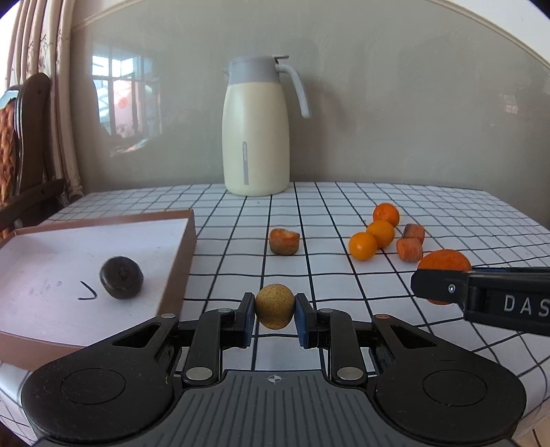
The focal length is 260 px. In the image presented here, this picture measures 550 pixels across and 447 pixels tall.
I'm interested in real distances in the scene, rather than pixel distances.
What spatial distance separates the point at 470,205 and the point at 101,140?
949 millimetres

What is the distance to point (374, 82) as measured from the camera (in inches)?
19.52

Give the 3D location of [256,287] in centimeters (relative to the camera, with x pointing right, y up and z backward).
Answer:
(-1.7, -4.7, -24.1)

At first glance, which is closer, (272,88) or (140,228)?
(140,228)

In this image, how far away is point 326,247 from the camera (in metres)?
0.31

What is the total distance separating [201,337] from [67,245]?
34.0cm

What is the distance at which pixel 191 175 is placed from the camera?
0.61 meters

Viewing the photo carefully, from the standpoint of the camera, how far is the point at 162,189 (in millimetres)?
559

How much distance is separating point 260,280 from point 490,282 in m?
0.20

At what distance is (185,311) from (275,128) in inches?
14.18

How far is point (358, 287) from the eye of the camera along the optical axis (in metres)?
0.23

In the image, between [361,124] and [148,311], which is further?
[361,124]

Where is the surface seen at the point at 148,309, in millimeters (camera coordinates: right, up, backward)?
(-112, -64, -203)

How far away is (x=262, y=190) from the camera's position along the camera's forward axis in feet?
1.56

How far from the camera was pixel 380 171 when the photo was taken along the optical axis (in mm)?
586

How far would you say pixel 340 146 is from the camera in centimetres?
56.7

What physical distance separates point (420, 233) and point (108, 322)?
1.144ft

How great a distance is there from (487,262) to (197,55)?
69.6cm

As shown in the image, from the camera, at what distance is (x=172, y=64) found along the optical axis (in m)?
0.49

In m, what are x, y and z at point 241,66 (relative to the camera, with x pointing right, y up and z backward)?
(-0.060, 0.309, -0.388)

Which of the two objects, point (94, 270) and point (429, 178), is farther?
point (429, 178)

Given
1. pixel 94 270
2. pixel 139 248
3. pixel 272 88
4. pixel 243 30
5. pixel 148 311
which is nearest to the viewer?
pixel 148 311

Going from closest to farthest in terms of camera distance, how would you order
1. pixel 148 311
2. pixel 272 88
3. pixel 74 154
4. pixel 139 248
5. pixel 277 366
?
pixel 277 366
pixel 148 311
pixel 139 248
pixel 272 88
pixel 74 154
